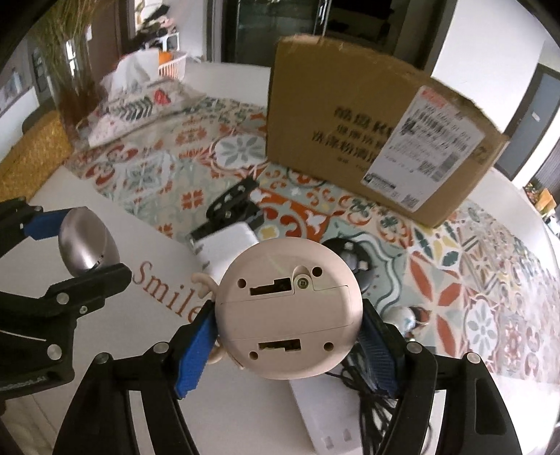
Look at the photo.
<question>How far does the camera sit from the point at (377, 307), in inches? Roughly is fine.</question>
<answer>7 in</answer>
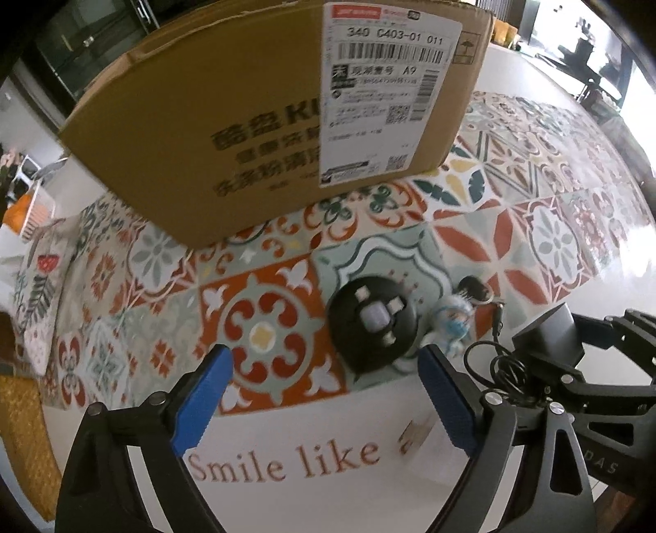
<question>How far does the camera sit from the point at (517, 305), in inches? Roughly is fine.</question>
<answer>6 in</answer>
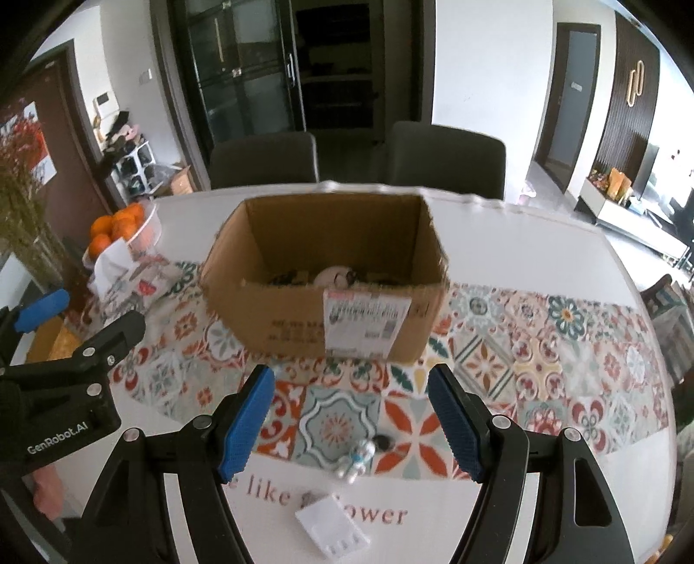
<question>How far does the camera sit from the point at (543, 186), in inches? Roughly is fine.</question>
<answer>84 in</answer>
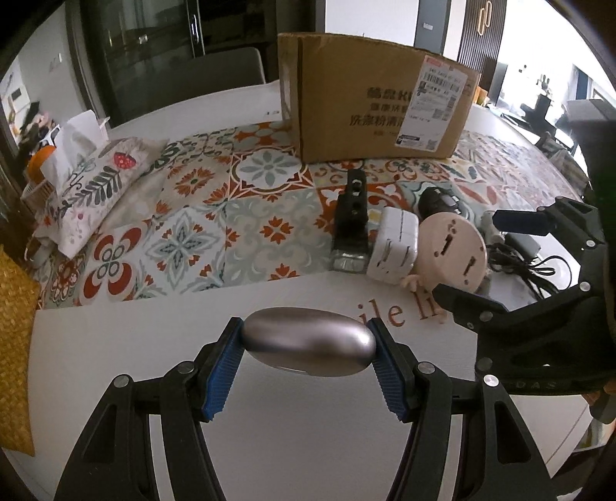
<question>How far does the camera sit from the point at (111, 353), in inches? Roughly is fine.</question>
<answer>6 in</answer>
